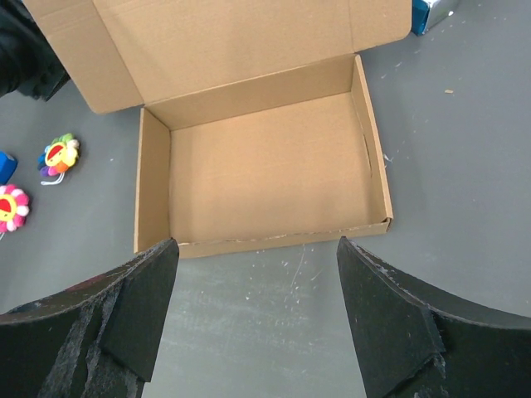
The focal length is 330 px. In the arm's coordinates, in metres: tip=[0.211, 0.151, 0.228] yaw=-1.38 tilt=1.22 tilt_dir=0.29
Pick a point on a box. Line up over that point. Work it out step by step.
Box: pixel (260, 151)
Where the gripper would land: (315, 285)
Offset right in the image ≈ -0.058 m
Offset up in the image ≈ 0.163 m
Image right, in the arm's axes = (cos(yaw), sin(yaw)) = (cos(-1.38), sin(-1.38)) = (0.190, -0.982)
Image up, in the arm's axes = (-sin(yaw), cos(yaw)) = (0.982, 0.190)
Move = offset right × image right + offset up × image up = -0.058 × (0.190, -0.982) + 0.163 × (0.982, 0.190) = (0.149, 0.088) m
New position = tip + move = (0.211, 0.151) + (0.149, 0.088) = (0.360, 0.239) m
Distance to move = √(0.149² + 0.088²) = 0.173 m
Lined up already (within 0.02 m)? 0.173 ≥ 0.02, so no
